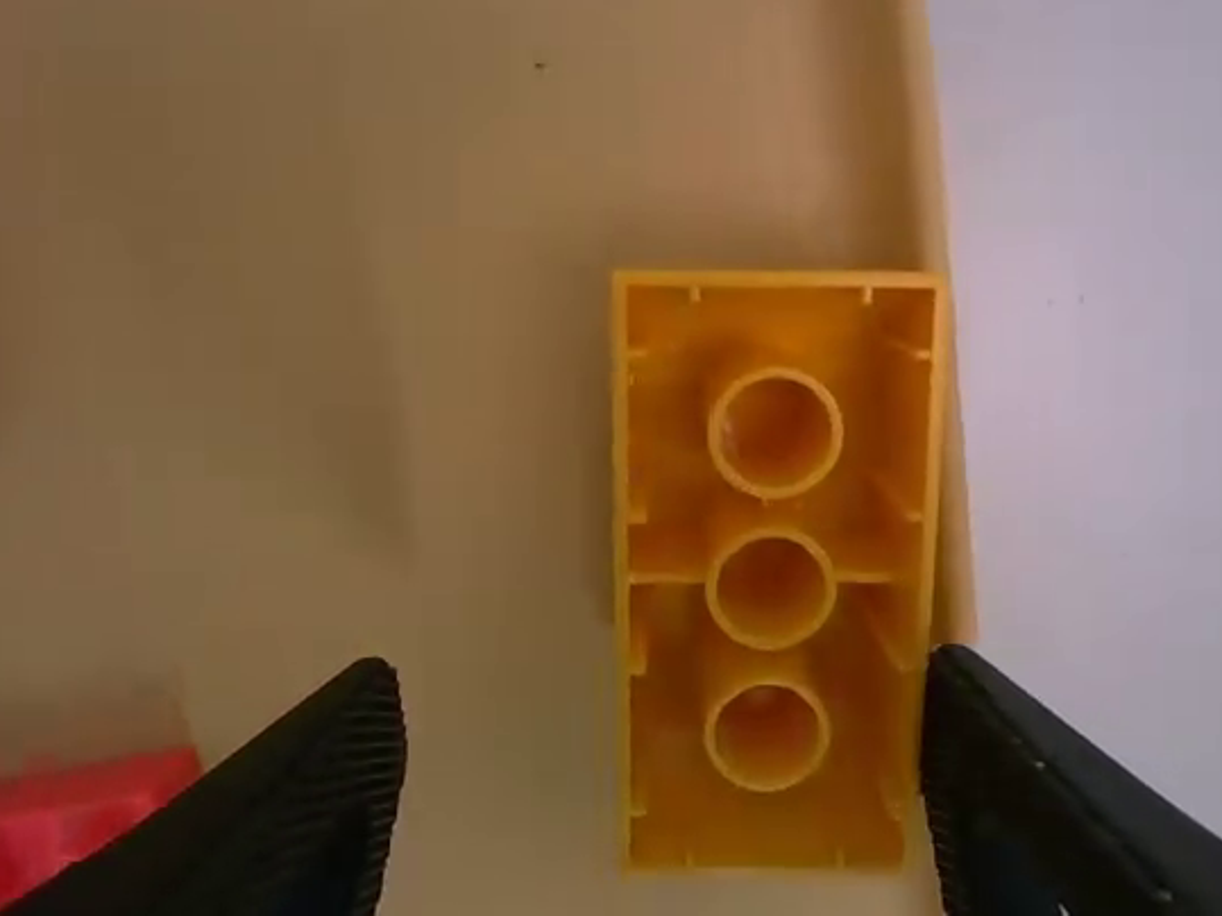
Need the orange block's length.
6.3 centimeters.
Depth reading at the orange block?
9.5 centimeters.
Please work out how wide the orange block is.
3.2 centimeters.
